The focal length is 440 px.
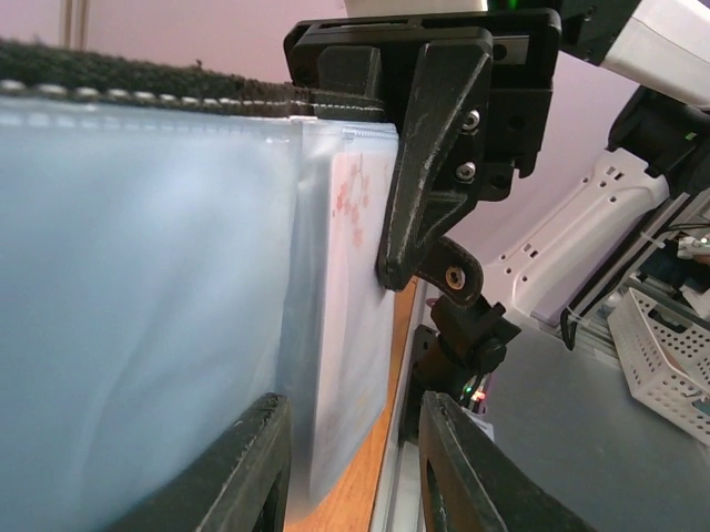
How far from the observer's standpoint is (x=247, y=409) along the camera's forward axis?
0.084 m

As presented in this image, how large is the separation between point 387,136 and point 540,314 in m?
0.777

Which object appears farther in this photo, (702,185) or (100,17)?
(100,17)

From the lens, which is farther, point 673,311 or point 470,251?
point 673,311

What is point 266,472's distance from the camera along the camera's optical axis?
0.079 meters

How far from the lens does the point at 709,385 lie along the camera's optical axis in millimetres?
835

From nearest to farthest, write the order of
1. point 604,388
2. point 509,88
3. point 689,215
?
point 509,88, point 689,215, point 604,388

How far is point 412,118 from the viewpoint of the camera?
0.129 m

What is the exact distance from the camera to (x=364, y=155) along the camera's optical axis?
0.097 meters

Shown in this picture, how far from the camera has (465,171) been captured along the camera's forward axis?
155mm

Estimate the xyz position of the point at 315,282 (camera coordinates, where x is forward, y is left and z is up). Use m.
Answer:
(0.085, 0.007, -0.004)

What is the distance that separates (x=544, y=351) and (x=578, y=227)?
0.362 meters

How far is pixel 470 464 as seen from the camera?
64 mm

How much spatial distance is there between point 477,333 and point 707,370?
720mm

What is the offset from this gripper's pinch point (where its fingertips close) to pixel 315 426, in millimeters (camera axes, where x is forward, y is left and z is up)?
(1, 9, -2)

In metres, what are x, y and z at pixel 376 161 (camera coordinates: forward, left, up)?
(0.106, -0.006, 0.025)

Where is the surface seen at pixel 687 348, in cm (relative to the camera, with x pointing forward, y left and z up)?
(88.0, -68.7, -17.6)

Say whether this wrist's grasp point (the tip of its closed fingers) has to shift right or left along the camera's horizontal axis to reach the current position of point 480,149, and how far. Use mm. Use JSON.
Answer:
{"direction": "right", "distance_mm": 44}

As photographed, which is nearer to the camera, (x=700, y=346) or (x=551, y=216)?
(x=551, y=216)

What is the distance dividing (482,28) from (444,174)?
0.049m

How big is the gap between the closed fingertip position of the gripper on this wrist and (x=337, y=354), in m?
0.014

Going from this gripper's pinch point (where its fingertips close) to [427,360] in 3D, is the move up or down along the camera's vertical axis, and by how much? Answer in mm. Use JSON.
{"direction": "down", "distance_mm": 85}

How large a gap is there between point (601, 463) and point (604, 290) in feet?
0.976

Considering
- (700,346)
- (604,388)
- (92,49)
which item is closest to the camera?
(604,388)

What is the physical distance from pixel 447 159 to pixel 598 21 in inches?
5.87

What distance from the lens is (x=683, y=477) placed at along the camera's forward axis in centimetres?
60.6

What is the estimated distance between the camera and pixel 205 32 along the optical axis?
69.7cm
